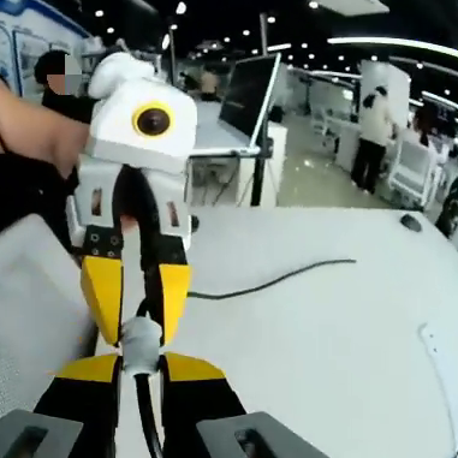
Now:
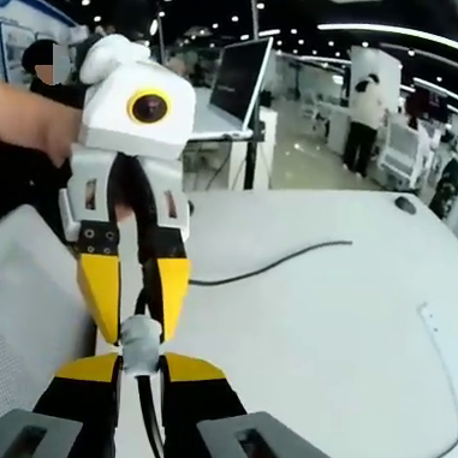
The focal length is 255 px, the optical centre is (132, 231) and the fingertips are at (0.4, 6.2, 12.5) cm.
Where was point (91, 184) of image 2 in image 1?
[98, 192]
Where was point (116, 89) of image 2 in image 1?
[121, 103]
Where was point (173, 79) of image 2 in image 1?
[176, 95]
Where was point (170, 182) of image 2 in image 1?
[172, 193]
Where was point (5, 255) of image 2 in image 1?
[11, 261]
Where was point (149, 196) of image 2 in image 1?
[153, 206]
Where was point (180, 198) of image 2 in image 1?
[182, 209]
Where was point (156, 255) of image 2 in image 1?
[158, 261]
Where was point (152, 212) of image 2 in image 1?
[155, 220]
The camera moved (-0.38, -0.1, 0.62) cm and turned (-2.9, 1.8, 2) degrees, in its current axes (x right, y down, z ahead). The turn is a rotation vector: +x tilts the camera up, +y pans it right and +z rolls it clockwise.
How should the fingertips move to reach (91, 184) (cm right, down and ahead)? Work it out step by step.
In image 1: (98, 192)
Lens distortion: small
Corrected for the turn = (98, 192) rotated by (2.9, -1.8, -2) degrees = (88, 180)
Shift in y = 180 - 184 = -4 px, too small to triangulate
Estimated depth ≈ 15.2 cm
Right of the camera = (x - centre x) × depth / focal length = (91 - 132) × 15.2 / 255 = -2.4 cm
Down from the camera = (y - centre y) × depth / focal length = (184 - 231) × 15.2 / 255 = -2.8 cm
From the fingertips = (right, down, depth) - fingertips = (-2.4, -2.8, 15.2) - (0.4, 6.2, 12.5) = (-2.8, -9.0, 2.7) cm
Would closing now pinch that exact spot? no
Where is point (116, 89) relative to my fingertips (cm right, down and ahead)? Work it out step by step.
In image 1: (121, 103)
Lens distortion: too large to triangulate
Estimated depth ≈ 13.2 cm
Right of the camera ≈ -0.9 cm
Down from the camera ≈ -8.3 cm
From the fingertips = (right, down, depth) - fingertips = (-0.9, -8.3, 13.2) - (0.4, 6.2, 12.5) = (-1.3, -14.5, 0.7) cm
Would closing now pinch that exact spot? no
